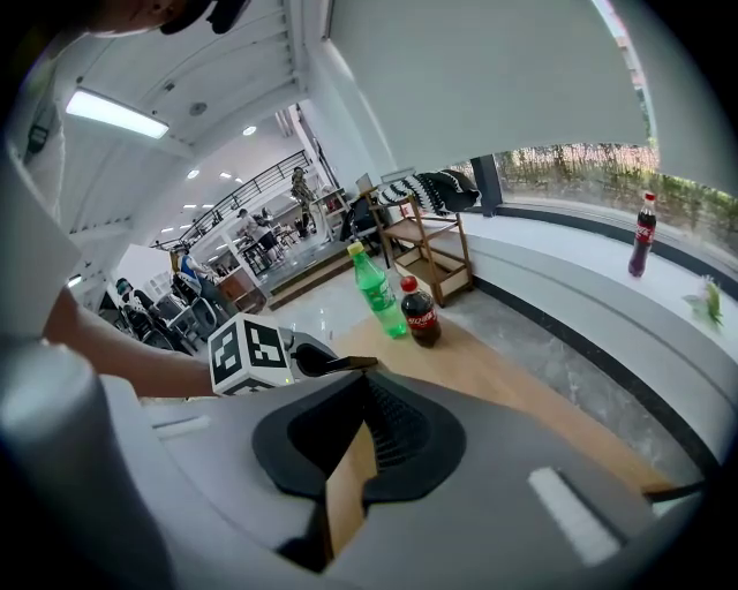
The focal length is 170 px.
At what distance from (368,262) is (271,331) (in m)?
0.214

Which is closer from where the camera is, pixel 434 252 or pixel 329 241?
pixel 434 252

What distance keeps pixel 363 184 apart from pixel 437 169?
4.143ft

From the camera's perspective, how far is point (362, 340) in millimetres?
467

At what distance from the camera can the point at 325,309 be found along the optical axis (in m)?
1.761

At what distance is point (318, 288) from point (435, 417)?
237.1 cm

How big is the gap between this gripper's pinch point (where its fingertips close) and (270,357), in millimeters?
114

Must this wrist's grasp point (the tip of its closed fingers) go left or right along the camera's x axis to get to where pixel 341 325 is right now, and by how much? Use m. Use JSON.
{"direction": "left", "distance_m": 0.211}

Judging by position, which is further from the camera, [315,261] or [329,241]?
[329,241]

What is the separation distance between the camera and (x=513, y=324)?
2.459 ft

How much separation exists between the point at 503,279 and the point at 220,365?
1.094m

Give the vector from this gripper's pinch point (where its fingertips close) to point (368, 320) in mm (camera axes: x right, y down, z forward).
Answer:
(7, 40, 421)

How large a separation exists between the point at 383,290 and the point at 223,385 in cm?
29.7

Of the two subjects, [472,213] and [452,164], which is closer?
[452,164]

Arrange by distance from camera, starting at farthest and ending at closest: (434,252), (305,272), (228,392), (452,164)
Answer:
(305,272) > (434,252) > (452,164) > (228,392)

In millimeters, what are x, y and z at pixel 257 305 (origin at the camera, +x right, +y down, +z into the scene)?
(-1871, 263, 2662)

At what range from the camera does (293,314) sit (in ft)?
6.656

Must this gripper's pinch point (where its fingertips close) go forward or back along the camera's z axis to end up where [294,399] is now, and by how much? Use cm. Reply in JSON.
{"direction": "back", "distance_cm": 3.9}

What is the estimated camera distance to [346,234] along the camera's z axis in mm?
1935

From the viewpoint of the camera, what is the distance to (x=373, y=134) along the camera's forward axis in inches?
52.61

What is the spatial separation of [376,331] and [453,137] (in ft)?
3.709

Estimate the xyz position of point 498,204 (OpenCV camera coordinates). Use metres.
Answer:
(0.802, -0.530, 0.866)

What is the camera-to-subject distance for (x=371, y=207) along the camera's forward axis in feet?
4.254

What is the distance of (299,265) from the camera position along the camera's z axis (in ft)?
9.690

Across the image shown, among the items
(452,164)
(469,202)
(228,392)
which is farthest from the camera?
(452,164)

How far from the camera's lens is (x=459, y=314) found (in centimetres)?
98.0

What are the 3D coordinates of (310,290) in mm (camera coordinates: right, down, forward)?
(-811, 7, 2385)
